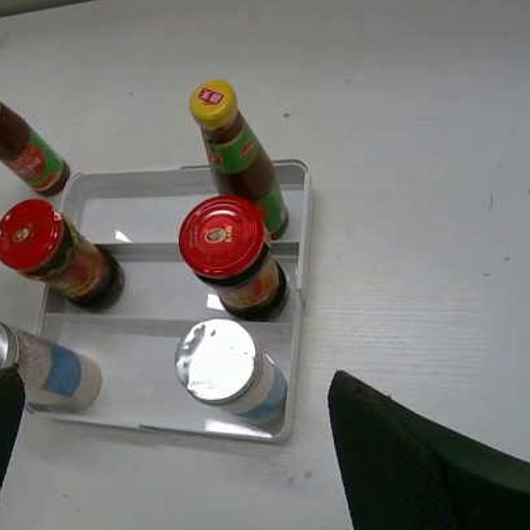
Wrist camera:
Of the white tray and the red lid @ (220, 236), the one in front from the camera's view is the red lid.
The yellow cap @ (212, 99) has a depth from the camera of 350 millimetres.
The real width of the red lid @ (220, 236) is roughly 65 millimetres.
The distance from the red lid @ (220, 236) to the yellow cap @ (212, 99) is 94 millimetres.
